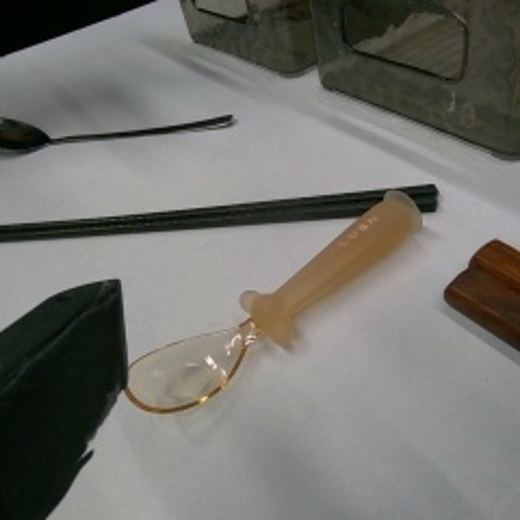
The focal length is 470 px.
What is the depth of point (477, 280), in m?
0.17
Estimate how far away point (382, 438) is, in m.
0.14
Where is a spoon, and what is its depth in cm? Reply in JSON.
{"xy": [183, 373], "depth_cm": 17.0}
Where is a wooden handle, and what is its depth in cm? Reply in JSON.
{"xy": [514, 297], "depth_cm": 15.8}
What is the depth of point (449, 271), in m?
0.18
